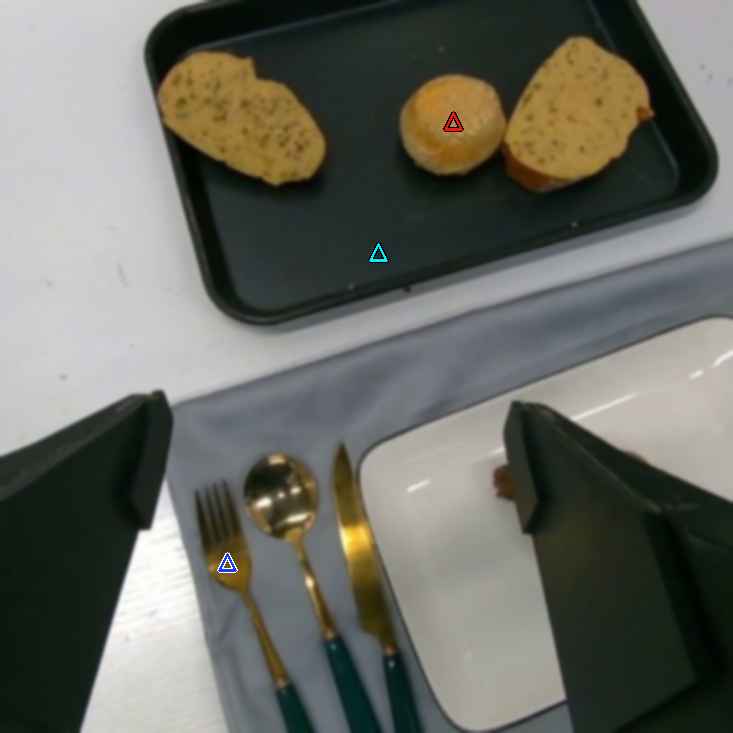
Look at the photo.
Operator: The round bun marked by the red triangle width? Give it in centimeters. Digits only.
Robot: 6.5
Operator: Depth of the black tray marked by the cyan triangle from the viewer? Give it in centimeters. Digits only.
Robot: 42.2
